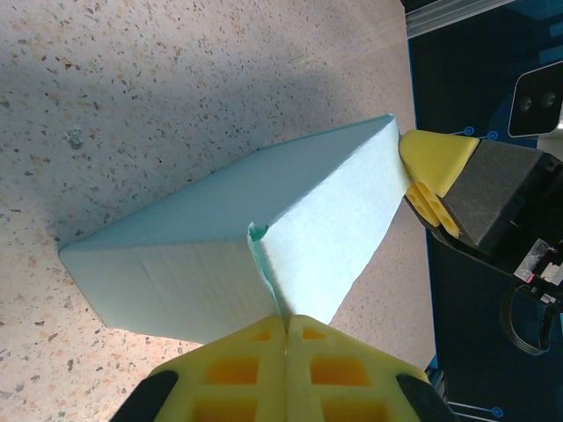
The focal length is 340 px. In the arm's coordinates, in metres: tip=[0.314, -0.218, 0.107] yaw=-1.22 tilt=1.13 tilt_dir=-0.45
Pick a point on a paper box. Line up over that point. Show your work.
Paper box: at (274, 235)
Spot straight below the gripper: (184, 325)
Error right in the picture ≈ -0.008 m (measured parallel to the ground, though from here the point appears right of the landing spot)
Error up in the picture ≈ 0.027 m
Picture right, in the arm's axes = (cos(yaw), sin(yaw)) = (cos(-1.22), sin(-1.22)) = (0.344, -0.939)
Picture up, in the arm's axes = (-sin(yaw), cos(yaw)) = (0.939, 0.344)
Move = error right · picture right + error up · picture up = -0.008 · (0.344, -0.939) + 0.027 · (0.939, 0.344) = (0.023, 0.017) m
Target = tip + move = (0.314, -0.218) + (0.023, 0.017) = (0.337, -0.201) m
Distance to move = √(0.023² + 0.017²) = 0.029 m
Lined up before the move (within 0.02 m)? 0.029 ≥ 0.02, so no
